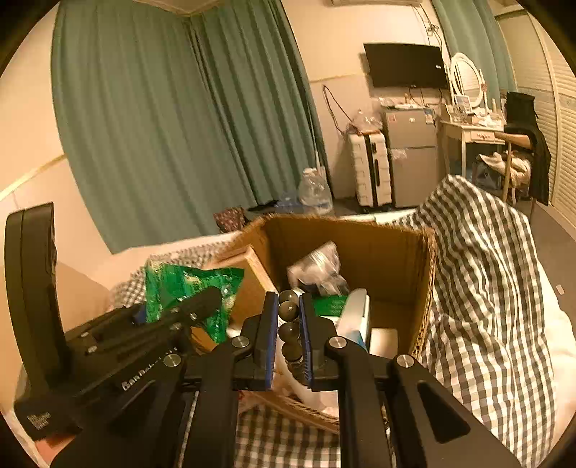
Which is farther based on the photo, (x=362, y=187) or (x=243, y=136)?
(x=243, y=136)

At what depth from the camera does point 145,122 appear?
3.429ft

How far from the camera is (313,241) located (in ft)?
1.13

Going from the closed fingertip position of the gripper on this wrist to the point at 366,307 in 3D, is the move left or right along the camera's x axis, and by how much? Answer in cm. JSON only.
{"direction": "right", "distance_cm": 9.3}

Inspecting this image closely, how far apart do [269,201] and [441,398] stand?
2.38m

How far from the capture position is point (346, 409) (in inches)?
1.95

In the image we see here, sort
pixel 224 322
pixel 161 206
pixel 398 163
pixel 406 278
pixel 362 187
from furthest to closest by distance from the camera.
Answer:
pixel 362 187 → pixel 398 163 → pixel 161 206 → pixel 406 278 → pixel 224 322

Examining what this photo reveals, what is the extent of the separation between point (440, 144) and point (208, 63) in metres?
2.29

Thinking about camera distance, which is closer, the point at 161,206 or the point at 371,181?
the point at 161,206

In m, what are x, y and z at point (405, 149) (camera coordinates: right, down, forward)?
(0.878, -0.686, 1.395)

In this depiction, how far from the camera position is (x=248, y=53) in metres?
1.51

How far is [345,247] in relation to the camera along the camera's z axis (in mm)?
315

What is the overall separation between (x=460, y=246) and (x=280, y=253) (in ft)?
1.02

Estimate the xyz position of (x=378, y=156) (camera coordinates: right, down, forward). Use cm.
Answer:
(67.0, -63.2, 146.0)

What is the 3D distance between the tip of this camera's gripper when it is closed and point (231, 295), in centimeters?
6.9

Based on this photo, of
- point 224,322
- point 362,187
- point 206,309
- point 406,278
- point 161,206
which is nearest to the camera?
point 206,309

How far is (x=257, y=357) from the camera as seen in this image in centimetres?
7.4

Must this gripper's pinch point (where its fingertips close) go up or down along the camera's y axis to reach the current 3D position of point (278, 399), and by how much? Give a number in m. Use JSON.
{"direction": "down", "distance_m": 0.084}

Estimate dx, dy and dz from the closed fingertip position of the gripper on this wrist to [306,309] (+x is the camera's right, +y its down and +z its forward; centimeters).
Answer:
(0.8, -0.3, -2.4)

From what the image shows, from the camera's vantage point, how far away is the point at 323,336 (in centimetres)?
8.6

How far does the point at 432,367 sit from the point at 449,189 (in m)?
0.30

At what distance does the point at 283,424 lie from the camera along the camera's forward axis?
0.22m

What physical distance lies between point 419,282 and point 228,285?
24.5 centimetres

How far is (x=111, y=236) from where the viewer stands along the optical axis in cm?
85.6

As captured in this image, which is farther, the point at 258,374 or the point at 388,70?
the point at 388,70

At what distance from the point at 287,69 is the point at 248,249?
2.03m

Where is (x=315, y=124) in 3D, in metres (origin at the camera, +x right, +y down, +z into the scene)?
(0.245, -1.062, 1.813)
